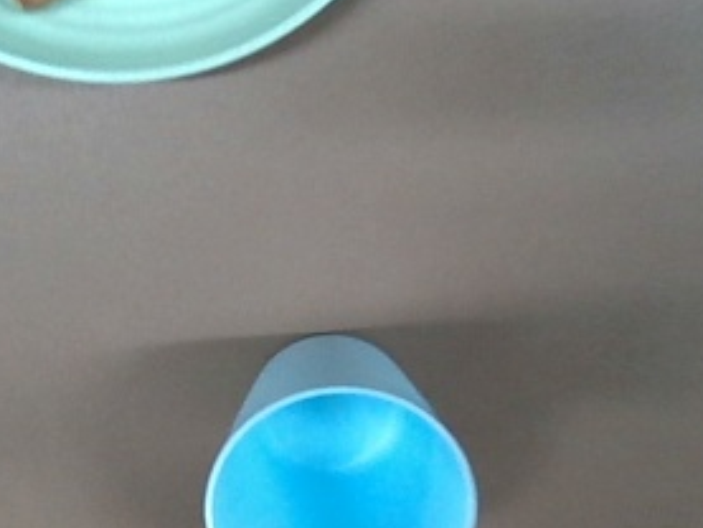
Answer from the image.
Camera-to-point column 694, row 257 range? I need it in inches.

13.7 in.

Distance of point column 161, row 402 from camera < 20 in?

Yes.

What is the distance between the camera and point column 458, row 118? I need it in inches.

13.1 in.

What's the straight distance from point column 694, row 257 over to point column 673, row 460? I need it in inches.

3.0 in.

depth from camera for point column 290, row 156
I need it in inches.

13.1 in.

Could you check if point column 118, row 270 is closer to the camera than 5 in?

No.

From where this photo was taken, how far away is point column 249, row 135? I need it in inches.

13.0 in.

distance from point column 458, row 118 to point column 249, row 135? I need it in inches.

2.7 in.

